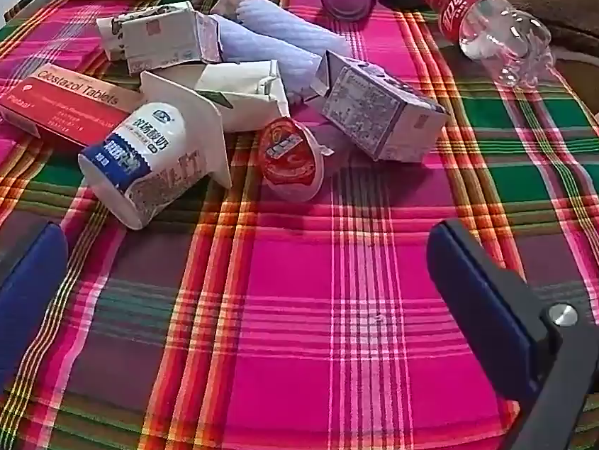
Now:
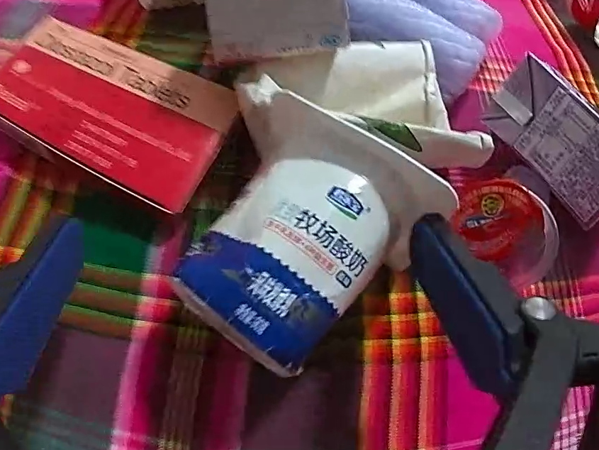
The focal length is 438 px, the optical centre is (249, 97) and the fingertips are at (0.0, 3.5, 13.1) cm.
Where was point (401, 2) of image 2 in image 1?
[266, 39]
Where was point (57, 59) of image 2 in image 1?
[48, 83]
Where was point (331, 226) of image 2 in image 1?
[149, 125]
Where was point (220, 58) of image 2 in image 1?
[132, 73]
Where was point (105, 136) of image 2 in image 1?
[69, 118]
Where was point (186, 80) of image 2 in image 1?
[119, 91]
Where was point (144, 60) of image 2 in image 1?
[98, 82]
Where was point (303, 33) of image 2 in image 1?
[173, 52]
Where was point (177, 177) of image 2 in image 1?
[103, 134]
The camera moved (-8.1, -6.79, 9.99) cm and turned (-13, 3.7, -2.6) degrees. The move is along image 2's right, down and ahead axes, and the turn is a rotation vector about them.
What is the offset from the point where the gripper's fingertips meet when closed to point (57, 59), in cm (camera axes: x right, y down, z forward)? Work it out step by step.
Match in image 1: (48, 83)
Lens distortion: significant, but it mostly cancels in the depth
Without the rotation = (48, 83) rotated by (13, -3.7, 2.6) degrees = (8, -32)
Shift in y = -32 - 59 = -91 px
Pixels from centre = -32 - 97 = -129 px
Depth = (focal length · move down - pixels from centre · move ahead) / shift = (438 · (-6.79) - (-129) · 9.99) / (-91) = (-2974.02 - (-1288.71)) / (-91) = -1685.31 / (-91) = 18.5 cm
Right of the camera ≈ -8.7 cm
Down from the camera ≈ -1.7 cm
From the fingertips = (right, down, depth) - fingertips = (-8.7, -1.7, 18.5) - (0.0, 3.5, 13.1) = (-8.7, -5.2, 5.4) cm
Is that point where the fingertips would close? no
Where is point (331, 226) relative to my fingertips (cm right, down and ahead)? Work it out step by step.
Match in image 1: (149, 125)
Lens distortion: small
Without the rotation = (149, 125) rotated by (13, -3.7, 2.6) degrees = (118, 19)
Shift in x = 118 - 331 = -213 px
Pixels from centre = 118 - 249 = -131 px
Depth = (focal length · move right - pixels from centre · move ahead) / shift = (438 · (-8.1) - (-131) · 9.99) / (-213) = (-3547.8 - (-1308.69)) / (-213) = -2239.11 / (-213) = 10.5 cm
Right of the camera = (x - centre x) · depth / focal length = (331 - 249) · 10.5 / 438 = 2.0 cm
Down from the camera = (y - centre y) · depth / focal length = (226 - 97) · 10.5 / 438 = 3.1 cm
From the fingertips = (right, down, depth) - fingertips = (2.0, 3.1, 10.5) - (0.0, 3.5, 13.1) = (2.0, -0.4, -2.6) cm
Is that point where the fingertips would close? maybe
